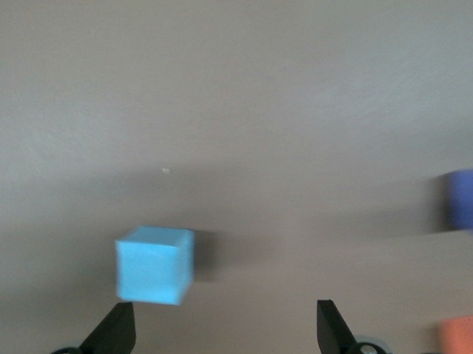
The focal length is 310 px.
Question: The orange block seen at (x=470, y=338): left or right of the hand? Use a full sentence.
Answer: Horizontally, the orange block seen at (x=470, y=338) is offset from the gripper to the right.

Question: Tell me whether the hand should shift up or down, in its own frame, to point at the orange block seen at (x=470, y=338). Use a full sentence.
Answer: To aim directly at the orange block seen at (x=470, y=338), the end effector must shift, in its own frame, down.

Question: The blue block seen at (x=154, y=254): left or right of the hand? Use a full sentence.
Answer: Horizontally, the blue block seen at (x=154, y=254) is offset from the gripper to the left.

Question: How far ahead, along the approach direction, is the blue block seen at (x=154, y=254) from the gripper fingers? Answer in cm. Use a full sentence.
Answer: Along where the gripper points, the separation between its tips and the blue block seen at (x=154, y=254) is 13.4 cm.

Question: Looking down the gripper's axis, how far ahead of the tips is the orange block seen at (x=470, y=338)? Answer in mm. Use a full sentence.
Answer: Measured along the approach axis, the fingertips are short of the orange block seen at (x=470, y=338) by 155 mm.

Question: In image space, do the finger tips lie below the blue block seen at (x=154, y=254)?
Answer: Yes.

